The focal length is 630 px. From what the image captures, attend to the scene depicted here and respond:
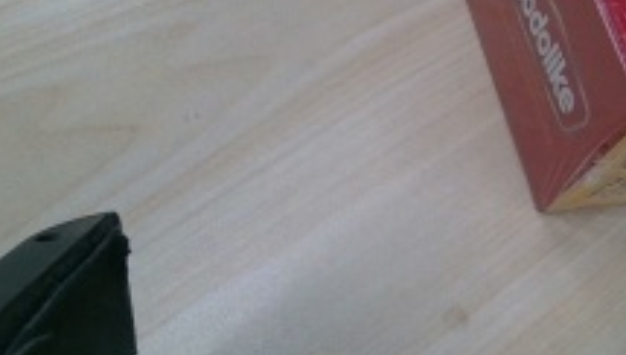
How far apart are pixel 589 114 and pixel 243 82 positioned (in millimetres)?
91

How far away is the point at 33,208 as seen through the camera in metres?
0.156

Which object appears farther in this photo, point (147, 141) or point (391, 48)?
point (391, 48)

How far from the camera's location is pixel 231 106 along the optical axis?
0.175 m

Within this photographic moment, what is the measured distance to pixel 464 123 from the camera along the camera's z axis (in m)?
0.178

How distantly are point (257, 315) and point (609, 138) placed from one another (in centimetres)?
9.0

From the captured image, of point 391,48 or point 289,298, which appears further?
point 391,48

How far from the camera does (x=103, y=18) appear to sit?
18.4 cm

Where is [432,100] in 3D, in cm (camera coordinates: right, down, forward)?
(3.5, -2.2, 18.1)

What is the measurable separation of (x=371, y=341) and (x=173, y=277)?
4.9 centimetres

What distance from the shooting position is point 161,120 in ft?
0.559

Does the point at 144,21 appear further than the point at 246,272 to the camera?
Yes

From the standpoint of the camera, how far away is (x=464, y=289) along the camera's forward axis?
6.11 inches

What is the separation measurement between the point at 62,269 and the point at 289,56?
0.118 metres

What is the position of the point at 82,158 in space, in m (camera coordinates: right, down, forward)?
(-0.057, -0.005, 0.163)

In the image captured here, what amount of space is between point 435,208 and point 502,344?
3.9cm

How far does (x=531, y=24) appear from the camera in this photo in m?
0.162

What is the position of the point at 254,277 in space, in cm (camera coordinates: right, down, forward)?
(-1.4, 2.4, 15.2)

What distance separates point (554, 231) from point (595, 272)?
0.048ft

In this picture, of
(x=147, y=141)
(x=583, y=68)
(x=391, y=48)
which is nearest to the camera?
(x=583, y=68)

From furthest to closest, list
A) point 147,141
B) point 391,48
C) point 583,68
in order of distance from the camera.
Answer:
point 391,48, point 147,141, point 583,68

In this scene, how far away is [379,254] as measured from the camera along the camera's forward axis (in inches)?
6.22

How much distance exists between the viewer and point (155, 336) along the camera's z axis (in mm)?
144
